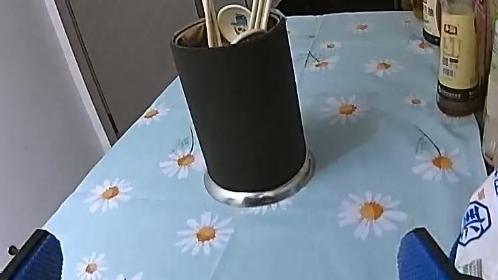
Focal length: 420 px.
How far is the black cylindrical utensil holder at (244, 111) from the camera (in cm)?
38.9
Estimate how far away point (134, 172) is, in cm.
50.3
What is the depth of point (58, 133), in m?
1.818
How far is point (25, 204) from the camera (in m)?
1.632
